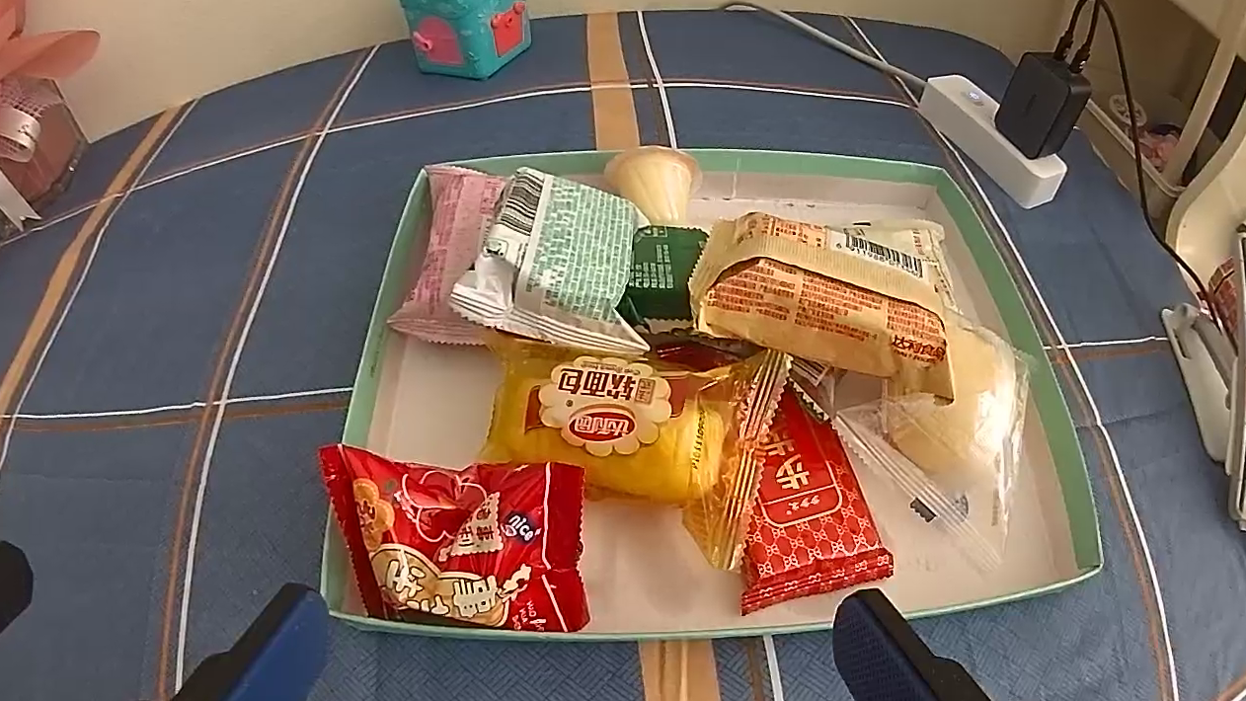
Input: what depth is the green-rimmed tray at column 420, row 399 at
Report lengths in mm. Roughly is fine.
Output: 250 mm.
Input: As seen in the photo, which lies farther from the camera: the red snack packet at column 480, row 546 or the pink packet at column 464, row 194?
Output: The pink packet.
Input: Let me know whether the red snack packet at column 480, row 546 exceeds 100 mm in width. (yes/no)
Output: No.
